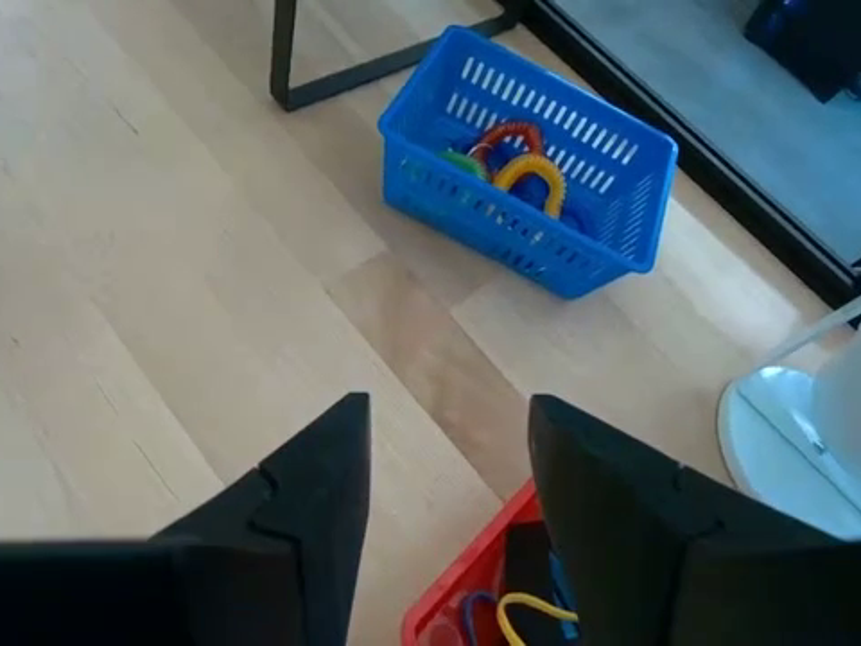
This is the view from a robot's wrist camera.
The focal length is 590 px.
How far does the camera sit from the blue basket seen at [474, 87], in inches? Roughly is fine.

Close to 14 inches.

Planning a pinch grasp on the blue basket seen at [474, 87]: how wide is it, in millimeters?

152 millimeters wide.

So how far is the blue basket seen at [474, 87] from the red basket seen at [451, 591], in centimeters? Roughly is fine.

They're about 29 centimeters apart.

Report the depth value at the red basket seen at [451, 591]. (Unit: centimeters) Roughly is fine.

I'd say 20 centimeters.

